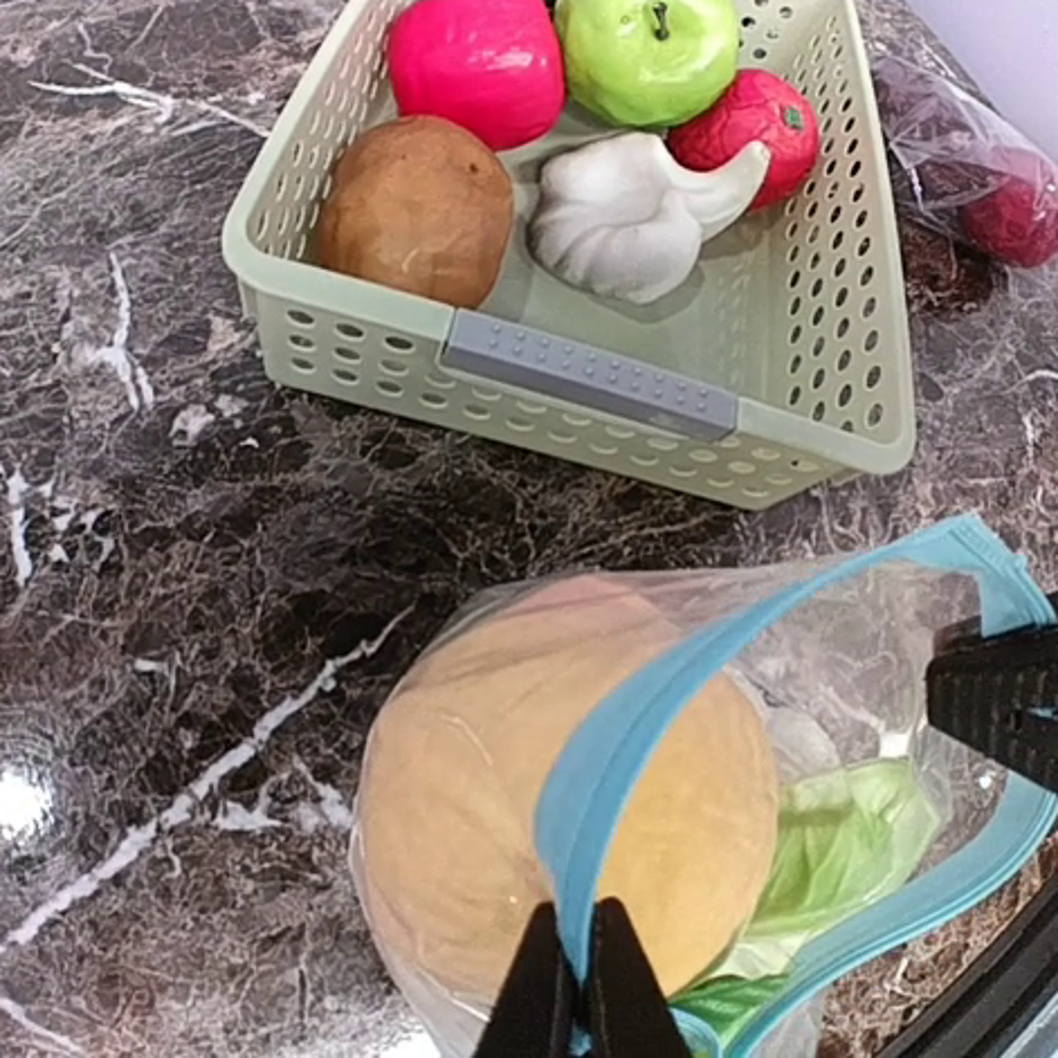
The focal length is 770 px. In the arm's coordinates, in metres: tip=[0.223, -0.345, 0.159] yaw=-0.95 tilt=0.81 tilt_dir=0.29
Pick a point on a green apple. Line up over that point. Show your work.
Green apple: at (650, 46)
Going straight down, the gripper lands at: (426, 845)
Offset right in the picture ~ 0.054 m
Offset up in the picture ~ 0.272 m
Picture right, in the arm's axes = (cos(yaw), sin(yaw)) = (cos(-0.95), sin(-0.95)) = (0.582, -0.813)
Picture up, in the arm's axes = (-sin(yaw), cos(yaw)) = (0.813, 0.582)
Move = offset right * picture right + offset up * picture up = 0.054 * (0.582, -0.813) + 0.272 * (0.813, 0.582) = (0.253, 0.114) m
Target = tip + move = (0.223, -0.345) + (0.253, 0.114) = (0.476, -0.231) m
Distance to move = sqrt(0.253**2 + 0.114**2) = 0.277 m
Lined up before moving (within 0.02 m)? 0.277 >= 0.02, so no
